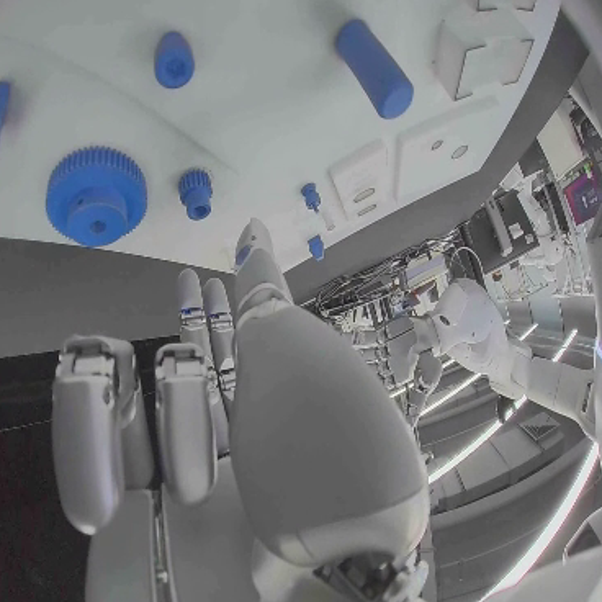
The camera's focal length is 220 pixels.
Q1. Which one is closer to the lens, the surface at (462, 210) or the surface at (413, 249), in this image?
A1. surface at (462, 210)

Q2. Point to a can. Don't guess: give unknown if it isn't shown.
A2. unknown

